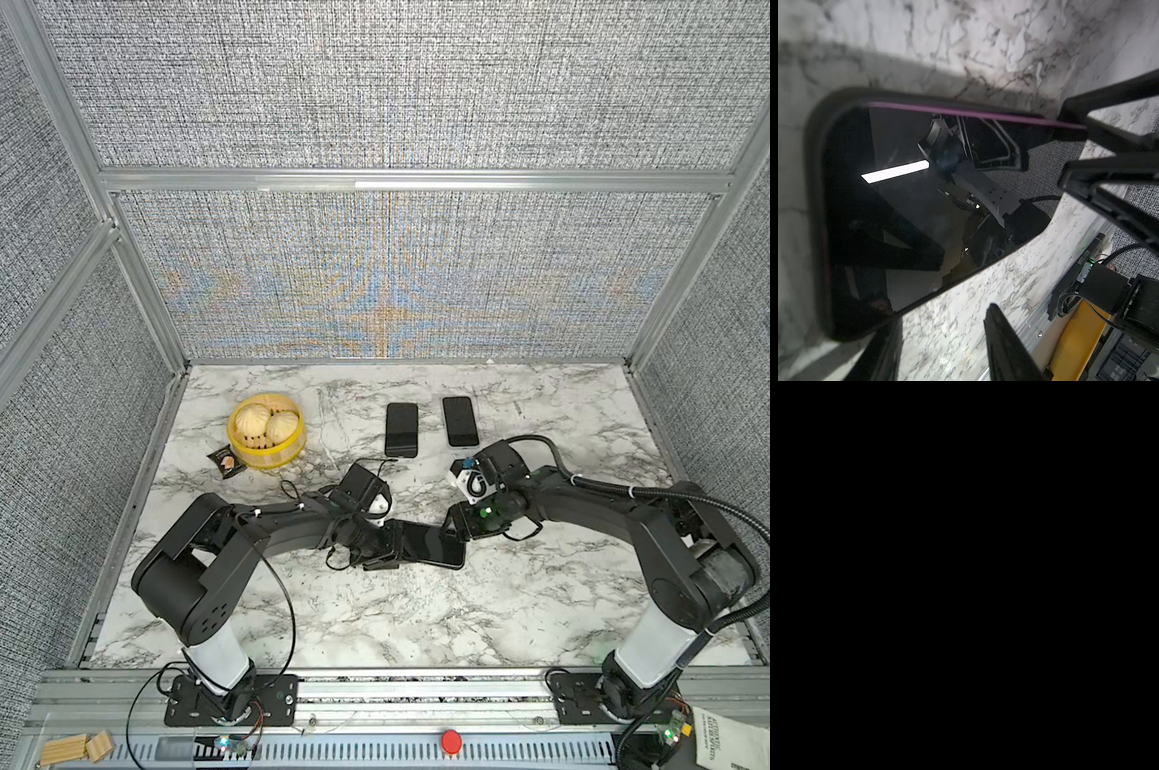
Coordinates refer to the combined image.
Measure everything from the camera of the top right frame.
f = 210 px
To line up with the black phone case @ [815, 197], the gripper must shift left.
